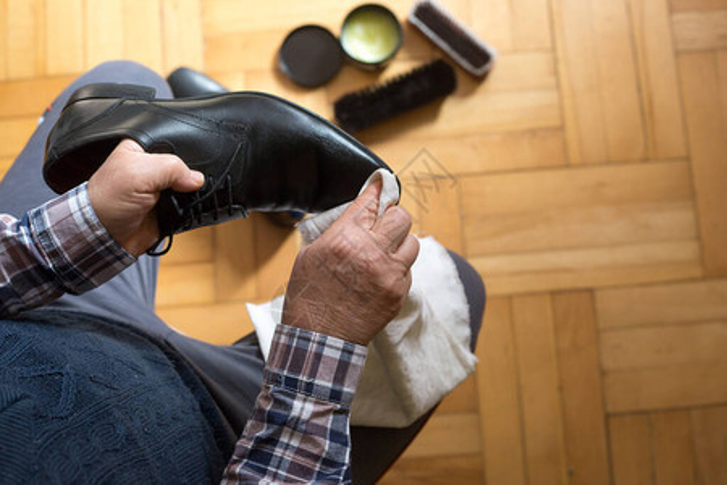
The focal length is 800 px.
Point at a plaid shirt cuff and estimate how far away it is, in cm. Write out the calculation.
Location: (76, 241)
Edge pixels: (47, 202), (104, 282)
Size in the image = √((104 − 47)² + (282 − 202)²) = 98 px
Actual size ≈ 7.8 cm
Distance from the camera = focal length × actual size / size in the image = 800 × 7.8 / 98 = 63.7 cm
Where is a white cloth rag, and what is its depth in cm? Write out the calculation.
Location: (403, 341)
Edge pixels: (367, 180), (425, 409)
Size in the image = √((425 − 367)² + (409 − 180)²) = 236 px
Actual size ≈ 22.3 cm
Distance from the camera = focal length × actual size / size in the image = 800 × 22.3 / 236 = 75.6 cm
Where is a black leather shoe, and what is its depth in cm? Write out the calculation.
Location: (212, 146)
Edge pixels: (50, 133), (390, 168)
Size in the image = √((390 − 50)² + (168 − 133)²) = 342 px
Actual size ≈ 31.3 cm
Distance from the camera = focal length × actual size / size in the image = 800 × 31.3 / 342 = 73.2 cm
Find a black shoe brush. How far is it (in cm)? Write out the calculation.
Location: (395, 96)
Edge pixels: (336, 118), (454, 75)
Size in the image = √((454 − 336)² + (118 − 75)²) = 126 px
Actual size ≈ 16.8 cm
Distance from the camera = focal length × actual size / size in the image = 800 × 16.8 / 126 = 106.7 cm
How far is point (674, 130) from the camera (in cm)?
110.8
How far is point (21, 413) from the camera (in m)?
0.550
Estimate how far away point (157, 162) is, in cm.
66.3
